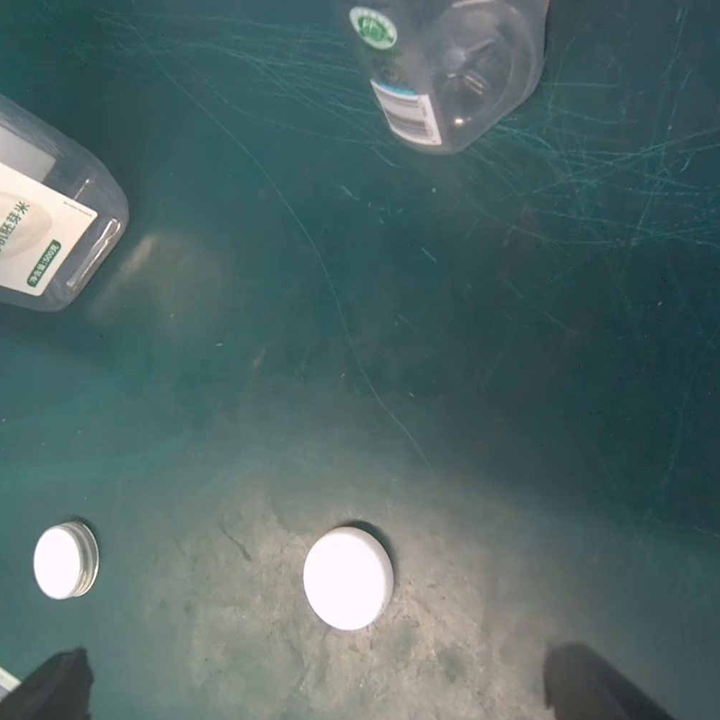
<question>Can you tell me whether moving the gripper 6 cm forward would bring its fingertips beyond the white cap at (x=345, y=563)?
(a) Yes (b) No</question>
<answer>(b) No</answer>
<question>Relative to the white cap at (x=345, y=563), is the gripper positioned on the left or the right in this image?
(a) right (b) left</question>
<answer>(b) left</answer>
